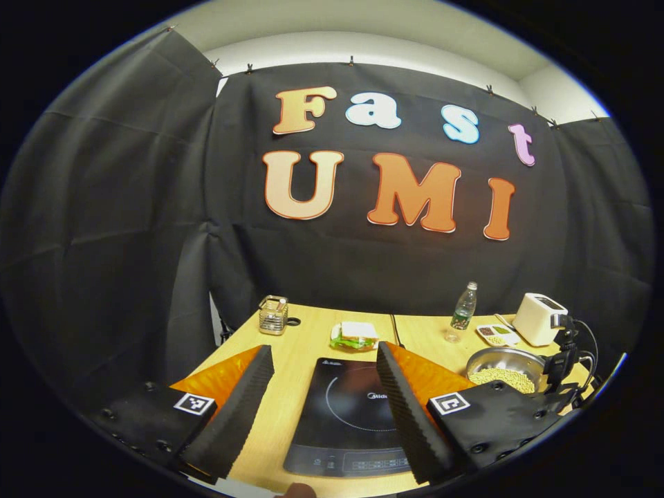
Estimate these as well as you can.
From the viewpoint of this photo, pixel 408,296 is 0.796 metres away.
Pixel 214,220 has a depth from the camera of 0.846 metres.
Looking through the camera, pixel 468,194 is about 0.713 metres away.
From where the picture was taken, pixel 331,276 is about 0.817 metres away.
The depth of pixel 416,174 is 0.727 metres.
